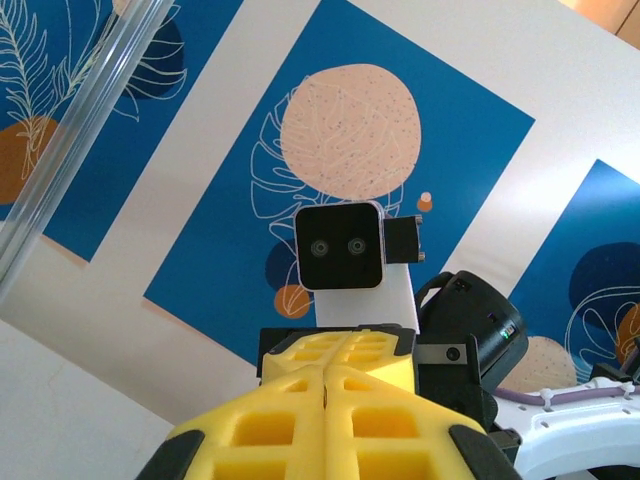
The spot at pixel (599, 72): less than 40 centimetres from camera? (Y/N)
N

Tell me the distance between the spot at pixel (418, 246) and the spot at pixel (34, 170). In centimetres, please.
~70.8 centimetres

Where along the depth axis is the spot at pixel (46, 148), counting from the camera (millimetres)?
~647 millimetres

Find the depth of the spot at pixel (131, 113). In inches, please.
~26.7 inches

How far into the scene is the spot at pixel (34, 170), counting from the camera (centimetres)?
~64.9 centimetres

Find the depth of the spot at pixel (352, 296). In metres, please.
~0.194 metres

